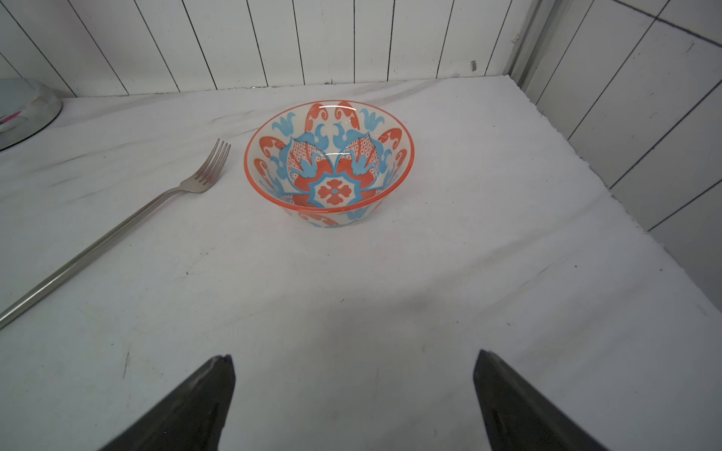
Input: Which one is closer to the fingertips here, the fork located at (201, 180) or the patterned bowl located at (327, 162)?
Output: the patterned bowl
